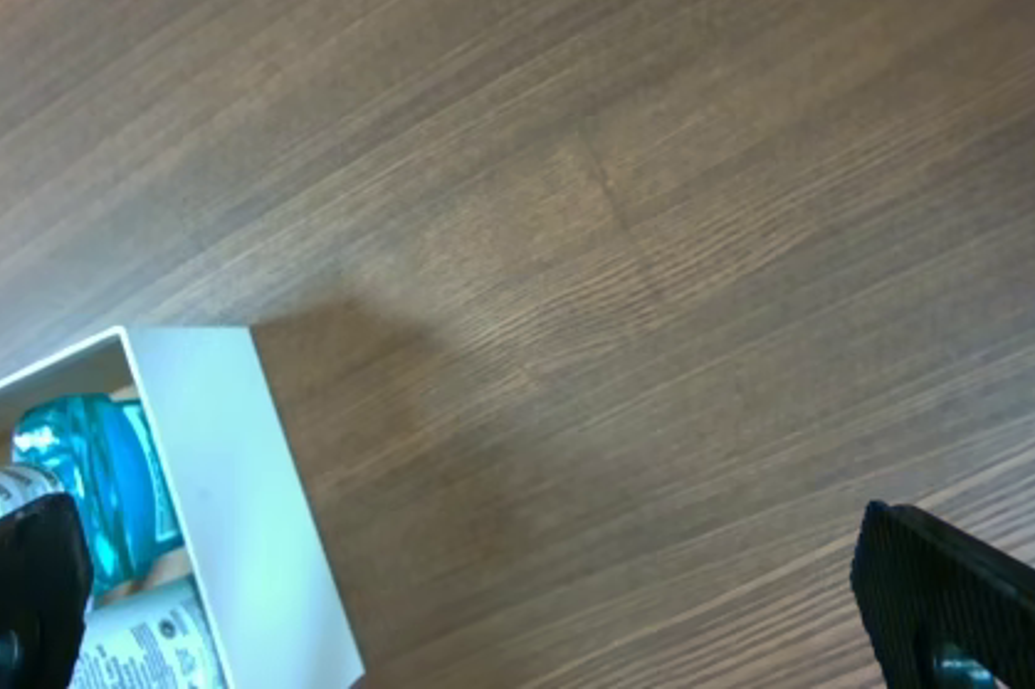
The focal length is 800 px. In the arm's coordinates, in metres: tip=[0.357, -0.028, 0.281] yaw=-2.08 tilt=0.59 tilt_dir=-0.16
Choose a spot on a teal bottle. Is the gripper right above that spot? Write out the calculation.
Teal bottle: pixel (80, 438)
Where the gripper would land: (632, 393)
Gap right in the picture ≈ -0.200 m
Gap up in the picture ≈ -0.015 m
Picture right, in the arm's axes = (cos(yaw), sin(yaw)) = (cos(-2.08), sin(-2.08)) = (-0.487, -0.873)
Picture up, in the arm's axes = (-sin(yaw), cos(yaw)) = (0.873, -0.487)
Move = gap right × picture right + gap up × picture up = -0.200 × (-0.487, -0.873) + (-0.015) × (0.873, -0.487) = (0.084, 0.182) m
New position = tip + move = (0.357, -0.028) + (0.084, 0.182) = (0.441, 0.154) m
Distance to move = √(0.084² + 0.182²) = 0.200 m
Lined up (within 0.02 m)? 0.200 ≥ 0.02, so no
